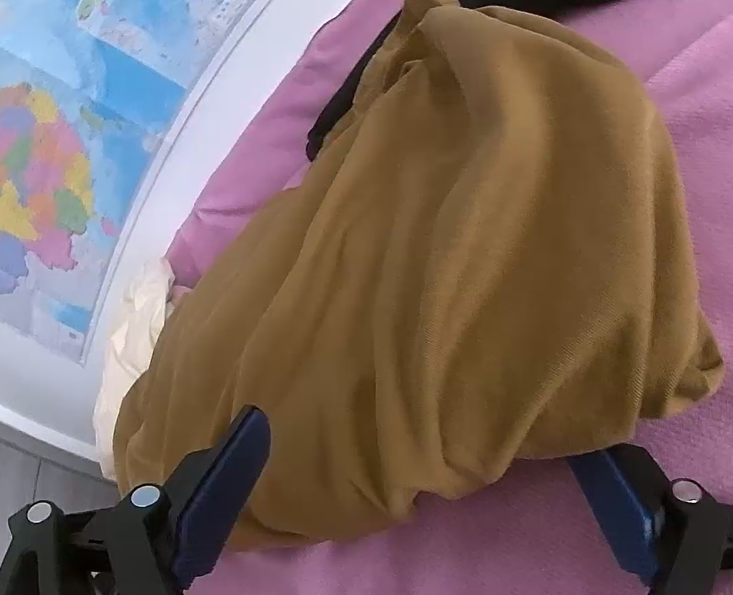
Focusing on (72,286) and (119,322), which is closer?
(119,322)

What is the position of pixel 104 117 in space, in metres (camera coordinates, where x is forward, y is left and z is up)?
(0.440, 0.353, 0.232)

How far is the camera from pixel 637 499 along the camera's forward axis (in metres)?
0.063

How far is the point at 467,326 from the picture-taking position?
90 mm

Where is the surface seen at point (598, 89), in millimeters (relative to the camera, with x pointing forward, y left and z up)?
(76, -51, 48)

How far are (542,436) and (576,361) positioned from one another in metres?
0.021

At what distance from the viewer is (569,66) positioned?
8.3 cm

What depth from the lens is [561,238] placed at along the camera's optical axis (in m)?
0.079

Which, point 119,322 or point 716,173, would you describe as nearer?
point 716,173

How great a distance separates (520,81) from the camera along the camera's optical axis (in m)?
0.090

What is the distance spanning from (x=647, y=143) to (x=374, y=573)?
0.550ft

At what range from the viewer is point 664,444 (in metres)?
0.080

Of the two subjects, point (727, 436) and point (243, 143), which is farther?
point (243, 143)

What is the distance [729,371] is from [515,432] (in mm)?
56

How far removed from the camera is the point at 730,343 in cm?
7.3

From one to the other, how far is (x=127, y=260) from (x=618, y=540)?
0.741 m

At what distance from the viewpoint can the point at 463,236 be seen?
0.286 ft
